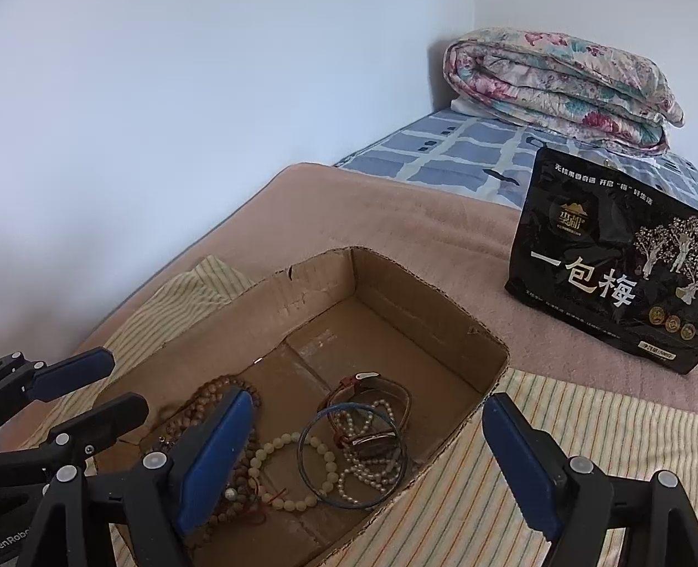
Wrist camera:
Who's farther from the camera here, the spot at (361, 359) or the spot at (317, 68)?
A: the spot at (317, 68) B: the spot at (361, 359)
A

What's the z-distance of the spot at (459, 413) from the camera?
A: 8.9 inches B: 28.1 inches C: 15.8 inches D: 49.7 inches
A

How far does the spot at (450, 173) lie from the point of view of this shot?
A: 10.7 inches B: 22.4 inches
B

